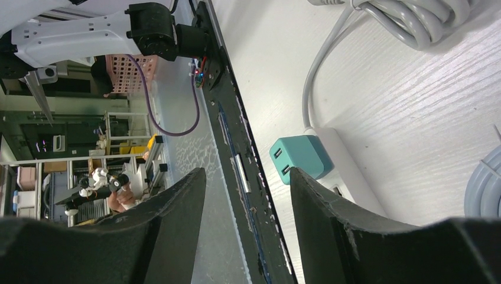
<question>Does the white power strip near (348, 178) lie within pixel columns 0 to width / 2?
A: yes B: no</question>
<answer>B</answer>
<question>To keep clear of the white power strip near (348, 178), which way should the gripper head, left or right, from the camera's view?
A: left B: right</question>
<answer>A</answer>
